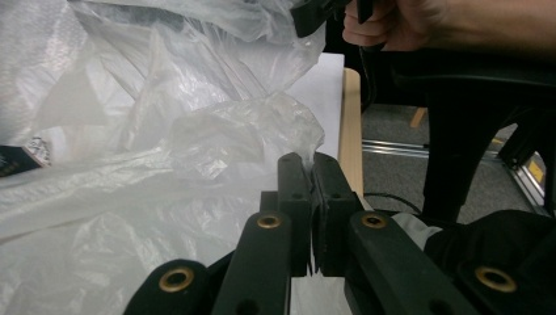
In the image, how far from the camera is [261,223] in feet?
0.233

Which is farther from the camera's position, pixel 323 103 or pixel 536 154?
pixel 536 154

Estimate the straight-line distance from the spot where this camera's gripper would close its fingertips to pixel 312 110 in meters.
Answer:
0.242

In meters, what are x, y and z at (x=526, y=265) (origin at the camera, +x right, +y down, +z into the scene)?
(0.214, 0.093, 0.244)

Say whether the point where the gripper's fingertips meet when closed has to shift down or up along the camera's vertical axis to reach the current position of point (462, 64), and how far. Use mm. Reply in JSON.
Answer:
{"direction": "up", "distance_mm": 113}

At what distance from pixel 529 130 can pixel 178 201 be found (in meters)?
1.421

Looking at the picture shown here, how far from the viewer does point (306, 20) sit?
0.200 m

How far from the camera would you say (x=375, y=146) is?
130.0cm

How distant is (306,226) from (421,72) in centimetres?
31.6

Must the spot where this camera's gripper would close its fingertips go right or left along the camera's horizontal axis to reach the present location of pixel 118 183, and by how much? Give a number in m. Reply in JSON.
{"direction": "left", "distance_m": 0.134}

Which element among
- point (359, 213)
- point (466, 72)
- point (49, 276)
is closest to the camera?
point (359, 213)

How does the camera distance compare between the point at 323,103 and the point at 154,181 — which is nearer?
the point at 154,181

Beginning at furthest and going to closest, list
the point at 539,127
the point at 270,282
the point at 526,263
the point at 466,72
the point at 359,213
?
the point at 539,127
the point at 466,72
the point at 526,263
the point at 359,213
the point at 270,282

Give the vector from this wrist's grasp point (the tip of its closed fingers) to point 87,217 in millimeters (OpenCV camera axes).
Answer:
(-153, 37, 98)

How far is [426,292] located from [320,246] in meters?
0.036

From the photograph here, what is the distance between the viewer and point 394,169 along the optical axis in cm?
119.2

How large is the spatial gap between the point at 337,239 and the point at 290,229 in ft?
0.060

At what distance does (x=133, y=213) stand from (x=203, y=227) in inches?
2.23

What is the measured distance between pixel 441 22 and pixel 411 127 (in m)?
1.234

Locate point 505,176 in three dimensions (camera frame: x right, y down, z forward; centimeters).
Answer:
(95.6, 7.8, 118.6)

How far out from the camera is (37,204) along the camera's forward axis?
0.209 m

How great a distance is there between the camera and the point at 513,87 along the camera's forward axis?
0.994ft

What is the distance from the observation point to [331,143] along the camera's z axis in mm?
298

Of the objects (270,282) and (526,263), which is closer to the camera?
(270,282)

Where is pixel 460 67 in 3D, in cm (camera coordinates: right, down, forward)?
(20.7, -10.2, 31.9)

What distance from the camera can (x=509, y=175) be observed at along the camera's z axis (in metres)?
1.191

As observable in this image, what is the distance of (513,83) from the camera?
0.986 ft
